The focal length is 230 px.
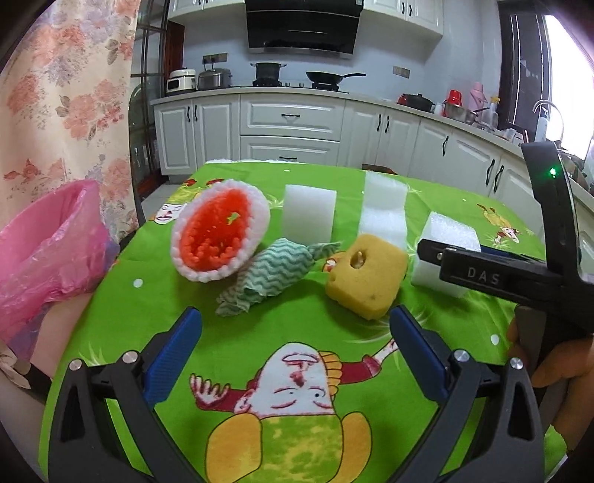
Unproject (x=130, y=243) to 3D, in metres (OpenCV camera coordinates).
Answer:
(-0.199, -0.001, 0.222)

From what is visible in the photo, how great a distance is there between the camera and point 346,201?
326mm

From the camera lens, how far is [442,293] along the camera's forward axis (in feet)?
0.62

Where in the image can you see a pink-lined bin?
(48, 253)

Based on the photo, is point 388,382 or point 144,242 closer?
point 388,382

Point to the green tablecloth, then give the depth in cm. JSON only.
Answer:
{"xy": [141, 308], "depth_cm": 15.9}

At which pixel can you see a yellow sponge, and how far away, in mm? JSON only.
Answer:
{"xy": [366, 277], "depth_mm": 165}

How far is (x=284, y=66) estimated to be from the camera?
1.44 meters

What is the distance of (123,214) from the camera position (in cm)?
51.1

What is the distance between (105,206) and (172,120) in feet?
4.62

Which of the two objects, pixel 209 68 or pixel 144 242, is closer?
pixel 144 242

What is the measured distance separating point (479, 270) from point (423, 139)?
164.5cm

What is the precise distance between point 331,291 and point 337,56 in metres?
2.17

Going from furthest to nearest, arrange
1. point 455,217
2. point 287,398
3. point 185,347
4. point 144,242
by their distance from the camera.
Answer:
point 455,217
point 144,242
point 287,398
point 185,347

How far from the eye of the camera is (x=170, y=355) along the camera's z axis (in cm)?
7.5

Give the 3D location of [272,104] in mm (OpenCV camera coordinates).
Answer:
(-160, -969, 1370)

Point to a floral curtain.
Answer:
[62, 104]

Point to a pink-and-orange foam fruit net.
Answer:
(219,233)

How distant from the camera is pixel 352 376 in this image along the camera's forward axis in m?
0.13

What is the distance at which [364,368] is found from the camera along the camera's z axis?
13.8cm

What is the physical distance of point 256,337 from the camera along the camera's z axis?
154 mm

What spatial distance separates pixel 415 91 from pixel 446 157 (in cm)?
110.8

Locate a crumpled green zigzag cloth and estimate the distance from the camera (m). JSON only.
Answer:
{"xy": [274, 271], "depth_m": 0.170}
